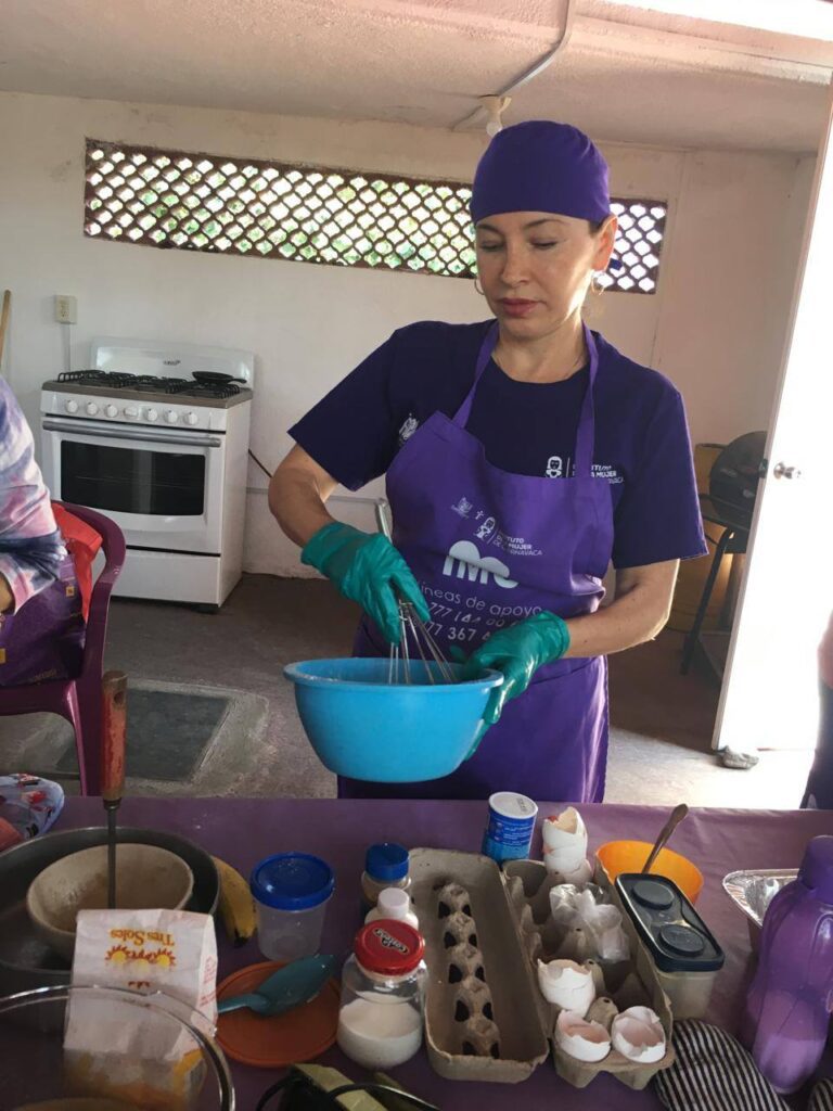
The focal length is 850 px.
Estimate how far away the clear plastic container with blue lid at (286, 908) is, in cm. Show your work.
Edge pixels: (291, 852), (291, 961)
Real size ≈ 10.7 cm
Apparent size = 961 − 852 = 109 px
Distance = focal length × real size / apparent size = 850 × 10.7 / 109 = 83.4 cm
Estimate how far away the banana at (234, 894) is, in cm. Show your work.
Edge pixels: (225, 862), (239, 943)
Real size ≈ 8.1 cm
Apparent size = √((239 − 225)² + (943 − 862)²) = 82 px
Distance = focal length × real size / apparent size = 850 × 8.1 / 82 = 84.0 cm
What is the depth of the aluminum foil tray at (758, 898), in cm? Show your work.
Edge pixels: (722, 879), (795, 879)
Real size ≈ 8.3 cm
Apparent size = 795 − 722 = 73 px
Distance = focal length × real size / apparent size = 850 × 8.3 / 73 = 96.6 cm
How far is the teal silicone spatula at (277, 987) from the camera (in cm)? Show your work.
Edge pixels: (222, 1015), (332, 956)
Real size ≈ 11.1 cm
Apparent size = √((332 − 222)² + (1015 − 956)²) = 125 px
Distance = focal length × real size / apparent size = 850 × 11.1 / 125 = 75.5 cm
